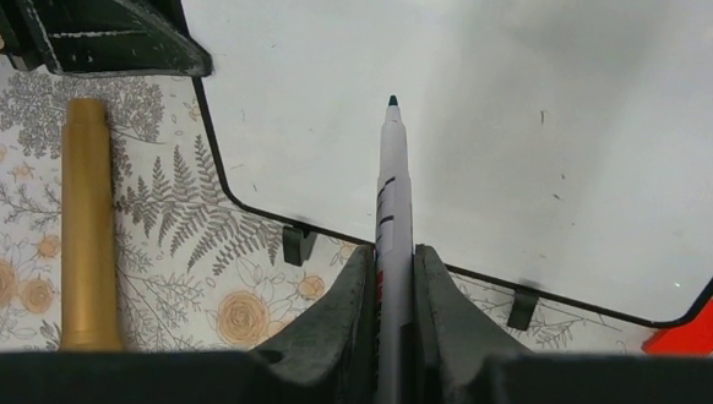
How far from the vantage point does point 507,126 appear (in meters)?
0.258

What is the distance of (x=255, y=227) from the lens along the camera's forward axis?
1.284 ft

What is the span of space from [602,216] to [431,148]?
10.1 cm

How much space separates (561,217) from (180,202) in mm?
274

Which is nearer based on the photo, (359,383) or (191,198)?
(359,383)

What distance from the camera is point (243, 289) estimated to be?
1.280ft

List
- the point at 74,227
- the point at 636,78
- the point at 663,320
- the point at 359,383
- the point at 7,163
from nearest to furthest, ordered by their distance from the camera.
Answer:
1. the point at 359,383
2. the point at 636,78
3. the point at 663,320
4. the point at 74,227
5. the point at 7,163

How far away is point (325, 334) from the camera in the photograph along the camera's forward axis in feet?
0.283

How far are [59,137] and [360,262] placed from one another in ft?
1.317

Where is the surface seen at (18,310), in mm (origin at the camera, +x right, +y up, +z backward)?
(-266, -86, -439)

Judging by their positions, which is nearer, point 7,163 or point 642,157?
point 642,157

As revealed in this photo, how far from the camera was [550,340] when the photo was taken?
33.2 cm

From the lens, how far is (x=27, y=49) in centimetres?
28.7

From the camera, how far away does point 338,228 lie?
13.65 inches

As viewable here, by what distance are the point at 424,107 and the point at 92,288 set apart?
27.6cm

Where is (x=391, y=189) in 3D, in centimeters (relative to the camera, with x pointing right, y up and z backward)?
(1.0, 0.4, -14.8)

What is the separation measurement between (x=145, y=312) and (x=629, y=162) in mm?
347

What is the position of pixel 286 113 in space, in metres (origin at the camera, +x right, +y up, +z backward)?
(-0.038, 0.049, -0.292)

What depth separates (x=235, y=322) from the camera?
0.389m

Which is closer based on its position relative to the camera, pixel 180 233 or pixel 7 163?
pixel 180 233

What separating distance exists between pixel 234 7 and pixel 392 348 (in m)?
0.204

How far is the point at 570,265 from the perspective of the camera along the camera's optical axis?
0.309 m

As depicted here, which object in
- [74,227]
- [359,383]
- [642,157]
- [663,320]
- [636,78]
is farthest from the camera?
[74,227]
